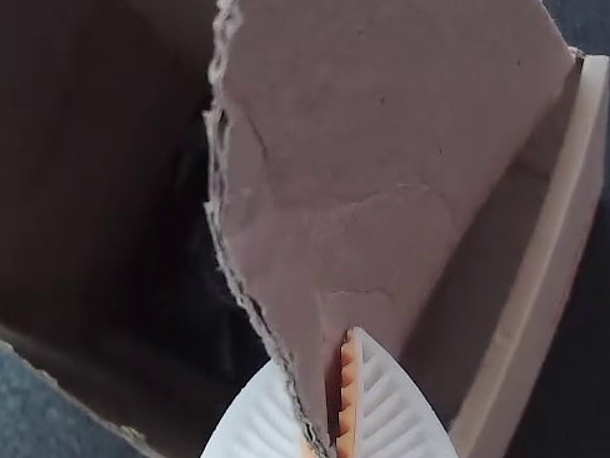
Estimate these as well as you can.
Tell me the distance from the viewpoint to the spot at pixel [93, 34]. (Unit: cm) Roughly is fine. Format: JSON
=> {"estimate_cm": 22}
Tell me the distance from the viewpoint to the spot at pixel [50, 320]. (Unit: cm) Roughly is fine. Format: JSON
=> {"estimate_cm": 24}
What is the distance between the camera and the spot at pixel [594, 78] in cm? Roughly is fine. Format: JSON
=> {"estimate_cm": 15}
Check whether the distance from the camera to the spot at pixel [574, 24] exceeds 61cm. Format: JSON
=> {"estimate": false}
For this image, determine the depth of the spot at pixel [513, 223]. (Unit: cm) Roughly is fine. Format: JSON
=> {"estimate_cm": 14}
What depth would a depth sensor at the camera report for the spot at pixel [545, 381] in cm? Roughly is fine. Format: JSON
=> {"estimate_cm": 21}
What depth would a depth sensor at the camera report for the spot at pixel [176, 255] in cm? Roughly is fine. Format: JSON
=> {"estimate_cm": 26}
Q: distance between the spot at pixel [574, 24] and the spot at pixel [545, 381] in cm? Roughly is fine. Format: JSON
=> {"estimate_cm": 14}
